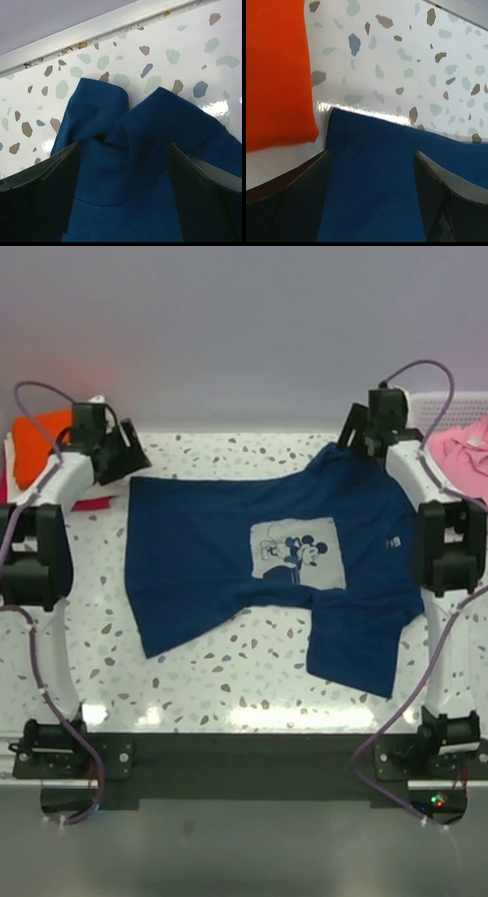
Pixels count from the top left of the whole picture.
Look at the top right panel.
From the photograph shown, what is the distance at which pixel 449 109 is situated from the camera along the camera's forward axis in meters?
0.247

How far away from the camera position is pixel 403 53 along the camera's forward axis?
0.722 ft

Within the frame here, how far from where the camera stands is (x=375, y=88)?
0.214 meters

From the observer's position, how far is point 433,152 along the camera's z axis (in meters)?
0.242

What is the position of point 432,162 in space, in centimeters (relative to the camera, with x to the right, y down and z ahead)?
(3.8, 2.5, 11.2)

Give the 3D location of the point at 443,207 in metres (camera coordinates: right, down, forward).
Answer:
(0.031, 0.035, 0.077)

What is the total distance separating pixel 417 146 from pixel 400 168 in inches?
1.31

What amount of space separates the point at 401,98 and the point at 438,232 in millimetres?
160

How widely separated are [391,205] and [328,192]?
0.260 feet

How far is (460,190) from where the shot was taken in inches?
2.88

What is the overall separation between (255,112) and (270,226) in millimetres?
75

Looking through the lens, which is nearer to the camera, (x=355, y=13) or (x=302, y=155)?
(x=302, y=155)

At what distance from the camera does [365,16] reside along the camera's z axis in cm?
20.3

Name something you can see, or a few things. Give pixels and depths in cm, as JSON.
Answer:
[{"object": "navy cloth", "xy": [470, 161], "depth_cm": 26.3}, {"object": "folded orange t-shirt", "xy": [263, 70], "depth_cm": 11.9}]

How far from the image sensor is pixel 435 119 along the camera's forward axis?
24.2cm

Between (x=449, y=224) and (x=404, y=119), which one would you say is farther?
(x=404, y=119)

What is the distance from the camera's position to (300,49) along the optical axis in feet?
0.418
